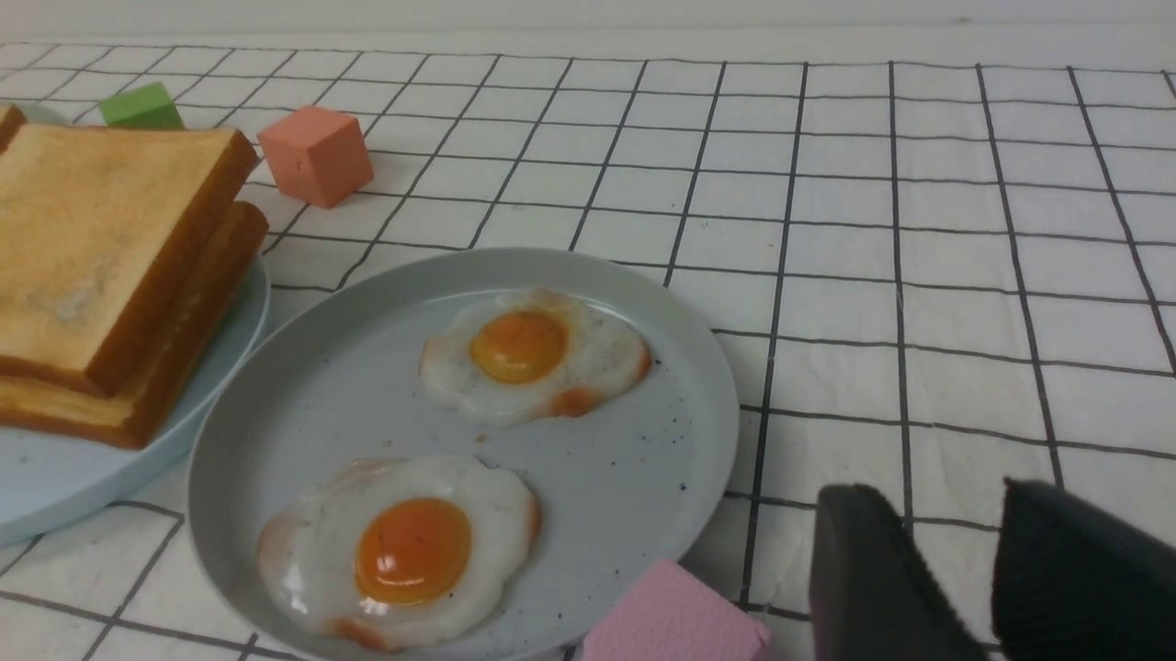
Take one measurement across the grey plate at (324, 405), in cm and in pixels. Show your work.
Real size: about 18.1 cm
Opposite edges: (193, 454), (734, 454)
Apparent size = 734 - 193 = 541 px
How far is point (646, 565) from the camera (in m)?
0.256
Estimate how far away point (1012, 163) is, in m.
0.404
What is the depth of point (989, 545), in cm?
25.4
